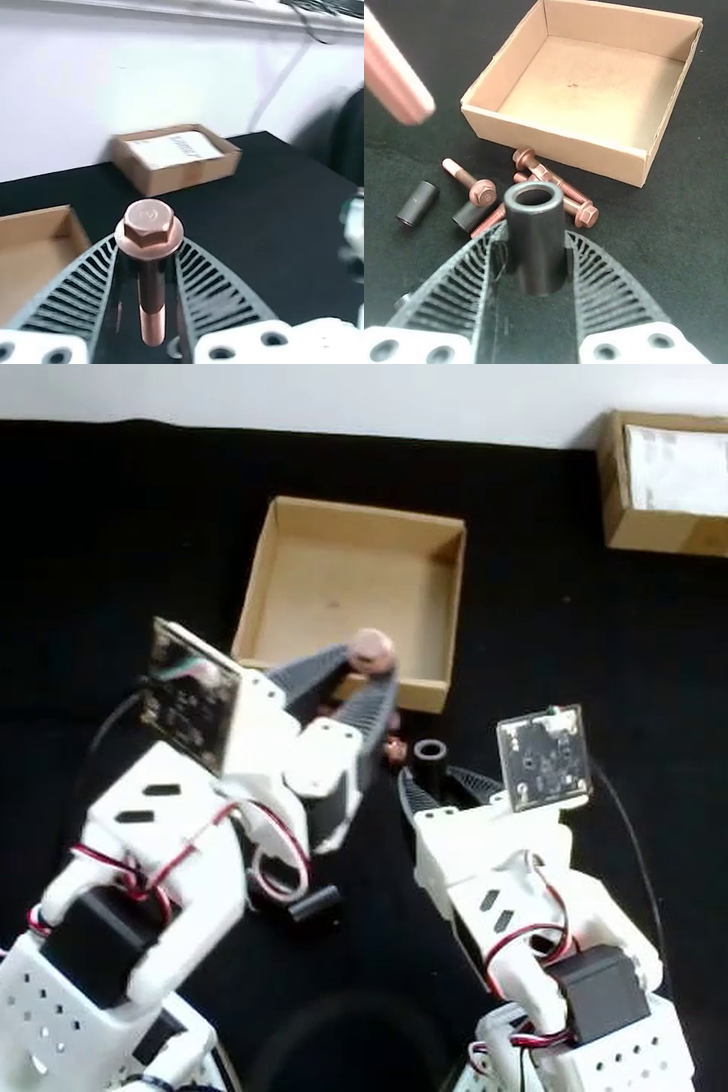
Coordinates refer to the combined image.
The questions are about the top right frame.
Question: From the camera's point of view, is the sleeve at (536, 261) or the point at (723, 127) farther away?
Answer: the point at (723, 127)

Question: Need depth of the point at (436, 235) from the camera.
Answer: approx. 28.0 cm

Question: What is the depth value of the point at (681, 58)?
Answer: approx. 32.9 cm

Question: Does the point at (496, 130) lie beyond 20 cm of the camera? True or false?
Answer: true

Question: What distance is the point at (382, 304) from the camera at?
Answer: approx. 25.7 cm

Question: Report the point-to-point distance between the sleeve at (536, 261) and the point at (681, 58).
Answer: approx. 28.8 cm

